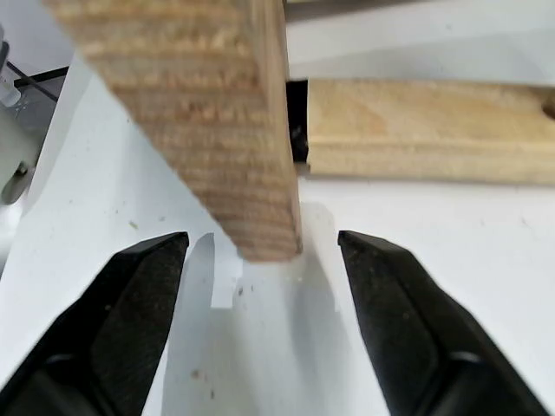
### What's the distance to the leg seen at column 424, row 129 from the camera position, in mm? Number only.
102

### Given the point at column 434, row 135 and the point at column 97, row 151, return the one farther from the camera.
point at column 97, row 151

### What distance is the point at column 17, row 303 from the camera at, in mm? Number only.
116

